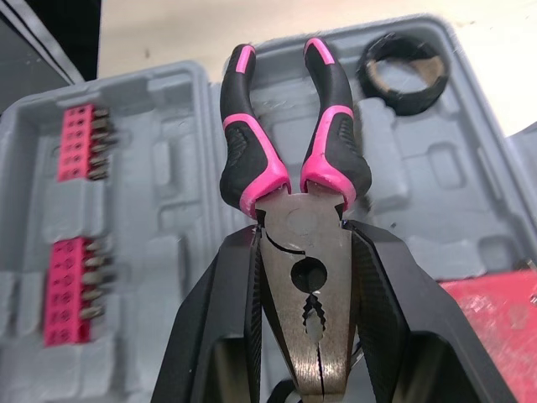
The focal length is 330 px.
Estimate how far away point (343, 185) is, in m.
0.098
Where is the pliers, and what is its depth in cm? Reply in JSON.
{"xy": [306, 291], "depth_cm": 8.3}
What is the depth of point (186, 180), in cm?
16.7
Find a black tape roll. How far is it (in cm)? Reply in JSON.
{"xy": [398, 46], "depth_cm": 17.5}
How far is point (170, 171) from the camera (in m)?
0.170
